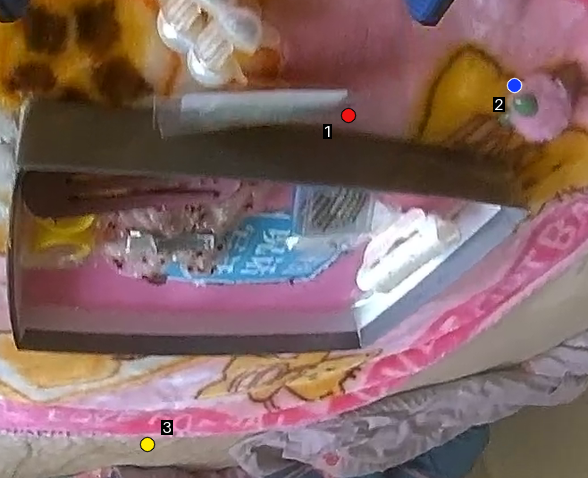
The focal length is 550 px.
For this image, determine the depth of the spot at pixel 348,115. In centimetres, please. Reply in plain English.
The estimated depth of the spot at pixel 348,115 from the camera is 28.5 centimetres.
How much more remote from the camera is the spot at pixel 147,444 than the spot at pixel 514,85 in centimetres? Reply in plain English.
The offset in depth of the spot at pixel 147,444 relative to the spot at pixel 514,85 is 67.0 centimetres.
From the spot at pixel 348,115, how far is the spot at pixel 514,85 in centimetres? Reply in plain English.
The distance separating the spot at pixel 348,115 and the spot at pixel 514,85 is roughly 10.4 centimetres.
